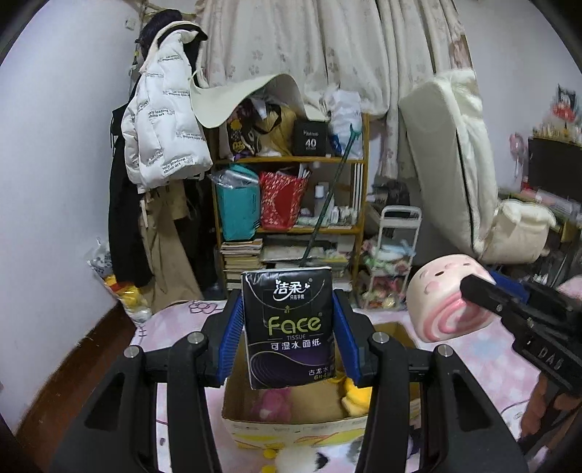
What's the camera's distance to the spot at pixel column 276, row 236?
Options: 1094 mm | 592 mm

1094 mm

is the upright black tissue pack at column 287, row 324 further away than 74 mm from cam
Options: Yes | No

Yes

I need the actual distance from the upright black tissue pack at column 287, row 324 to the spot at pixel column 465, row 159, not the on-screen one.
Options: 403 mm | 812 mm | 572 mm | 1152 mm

812 mm

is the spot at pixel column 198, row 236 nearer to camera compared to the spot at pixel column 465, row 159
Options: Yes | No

No

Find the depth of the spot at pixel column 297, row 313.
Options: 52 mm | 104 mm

104 mm

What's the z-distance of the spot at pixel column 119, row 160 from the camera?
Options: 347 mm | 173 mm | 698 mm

698 mm

